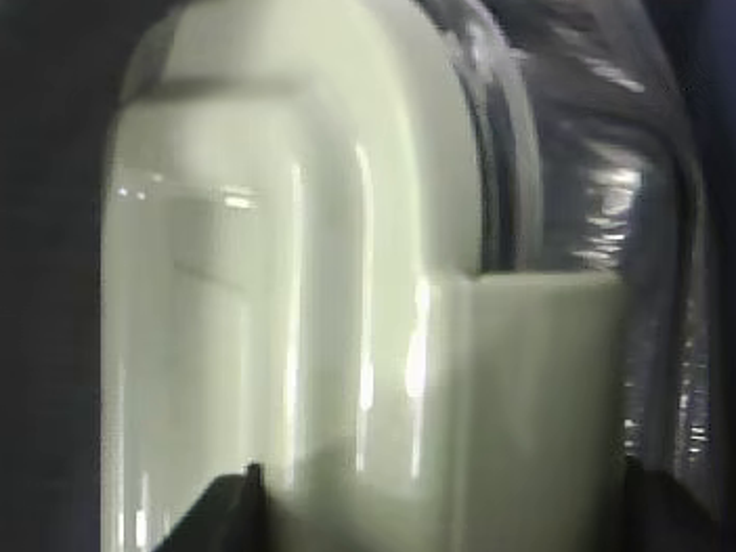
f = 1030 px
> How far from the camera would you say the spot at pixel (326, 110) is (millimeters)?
106 mm
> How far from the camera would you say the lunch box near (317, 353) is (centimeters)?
10.3 cm
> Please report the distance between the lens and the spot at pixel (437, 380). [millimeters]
95 mm
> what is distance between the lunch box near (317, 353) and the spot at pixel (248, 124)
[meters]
0.028 m
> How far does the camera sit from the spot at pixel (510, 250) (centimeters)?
10.2 cm
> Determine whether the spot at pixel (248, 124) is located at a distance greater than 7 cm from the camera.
yep
